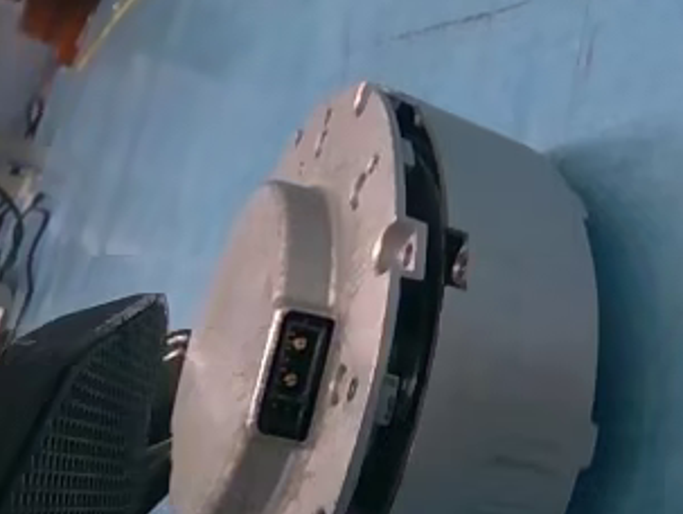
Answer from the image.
### Looking at this photo, what's the depth of point <424, 309>? Report lengths in millimetres. Roughly is fine.
108 millimeters

### Say how far point <71, 415> is from the housing at <488, 424>. Report lengths in millimetres. Roughly is fine.
52 millimeters

### Could you work out the distance between point <388, 237> and point <524, 217>? Report lengths in millimetres. Roughly is fine.
20 millimeters

### I'd like to know which is nearer the camera: point <524, 217> or point <71, 415>.
Point <71, 415>

### Point <618, 201> is how far from point <515, 300>? Report lengths in millimetres. Roughly is fine.
42 millimeters

### Where along the depth axis is point <618, 201>, counting from the camera? Report lengths in millimetres. Roughly is fine.
143 millimeters

### Camera distance of the housing at <488, 424>? Report lengths in millimetres. Roughly is fine.
108 millimeters

### Would you say point <413, 215> lies more than 200 millimeters from where the camera is?
No

